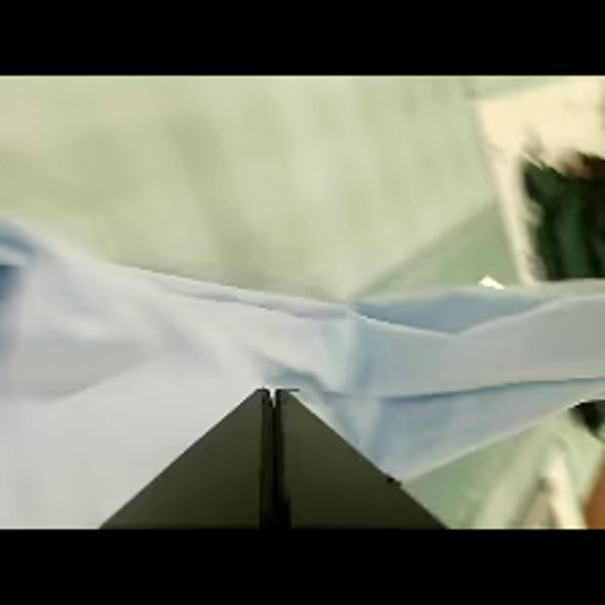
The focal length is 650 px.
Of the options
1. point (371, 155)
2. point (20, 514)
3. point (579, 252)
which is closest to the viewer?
point (20, 514)

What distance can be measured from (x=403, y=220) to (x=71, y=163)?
35.7cm

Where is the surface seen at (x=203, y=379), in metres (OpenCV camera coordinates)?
(-0.048, 0.041, 0.398)

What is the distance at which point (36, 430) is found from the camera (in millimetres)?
314

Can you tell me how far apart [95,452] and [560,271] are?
2.512 feet

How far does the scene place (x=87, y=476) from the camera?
13.13 inches

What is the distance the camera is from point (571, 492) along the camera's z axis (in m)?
0.877

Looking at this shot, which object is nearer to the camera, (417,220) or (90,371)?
(90,371)

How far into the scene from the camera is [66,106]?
333 millimetres

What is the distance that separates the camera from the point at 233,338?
1.378 ft

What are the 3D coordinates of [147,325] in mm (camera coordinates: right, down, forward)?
(-76, 7, 367)

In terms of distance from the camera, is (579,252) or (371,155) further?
(579,252)

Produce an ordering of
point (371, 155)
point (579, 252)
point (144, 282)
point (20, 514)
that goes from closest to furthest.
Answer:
1. point (20, 514)
2. point (144, 282)
3. point (371, 155)
4. point (579, 252)

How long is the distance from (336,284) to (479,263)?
0.979 feet

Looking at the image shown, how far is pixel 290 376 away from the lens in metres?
0.459

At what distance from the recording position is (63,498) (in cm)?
32.3

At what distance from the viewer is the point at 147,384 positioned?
0.365 meters

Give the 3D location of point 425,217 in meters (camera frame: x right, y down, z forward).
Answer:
(0.143, -0.095, 0.647)

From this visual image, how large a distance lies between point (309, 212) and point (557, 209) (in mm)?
575

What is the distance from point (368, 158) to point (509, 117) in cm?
36.6

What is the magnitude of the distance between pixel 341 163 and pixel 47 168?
0.903 ft

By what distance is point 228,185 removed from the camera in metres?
0.427
